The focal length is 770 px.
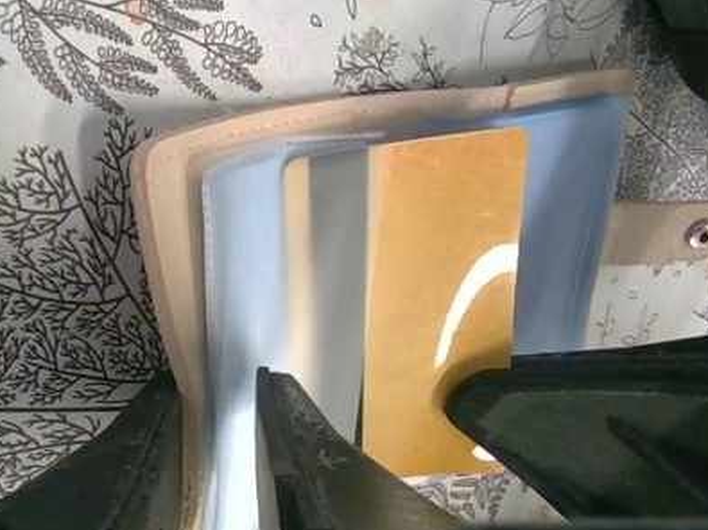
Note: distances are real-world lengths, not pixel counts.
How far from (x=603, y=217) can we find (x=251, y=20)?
129 mm

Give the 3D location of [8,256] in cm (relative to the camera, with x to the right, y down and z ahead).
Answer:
(-5.4, -0.1, 11.5)

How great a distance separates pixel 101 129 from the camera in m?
0.120

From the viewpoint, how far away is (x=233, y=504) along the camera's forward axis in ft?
0.512

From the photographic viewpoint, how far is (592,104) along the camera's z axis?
210mm

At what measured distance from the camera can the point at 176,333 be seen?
131mm

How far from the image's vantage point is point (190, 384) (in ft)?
0.445

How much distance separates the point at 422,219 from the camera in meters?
0.165

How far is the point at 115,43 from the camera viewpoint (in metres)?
0.118

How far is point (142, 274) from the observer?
13.4 centimetres

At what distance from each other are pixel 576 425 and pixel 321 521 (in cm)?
12.0

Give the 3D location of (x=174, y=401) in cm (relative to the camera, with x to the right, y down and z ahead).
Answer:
(-3.0, 2.3, 12.6)

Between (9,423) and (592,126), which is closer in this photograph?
(9,423)

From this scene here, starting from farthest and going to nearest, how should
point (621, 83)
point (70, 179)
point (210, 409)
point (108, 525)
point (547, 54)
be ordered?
point (621, 83), point (547, 54), point (210, 409), point (70, 179), point (108, 525)

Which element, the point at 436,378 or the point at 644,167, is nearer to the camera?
the point at 436,378

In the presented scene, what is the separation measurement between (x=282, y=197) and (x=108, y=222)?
0.112ft

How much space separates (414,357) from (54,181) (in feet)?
0.306

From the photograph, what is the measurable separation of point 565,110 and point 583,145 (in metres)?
0.014

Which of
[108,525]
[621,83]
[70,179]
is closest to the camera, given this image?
[108,525]

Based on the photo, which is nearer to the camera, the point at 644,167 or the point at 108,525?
the point at 108,525

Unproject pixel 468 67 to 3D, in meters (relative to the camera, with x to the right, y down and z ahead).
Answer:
(0.025, -0.045, 0.183)

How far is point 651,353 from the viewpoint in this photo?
186 millimetres

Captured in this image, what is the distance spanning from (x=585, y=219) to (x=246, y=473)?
0.120 m
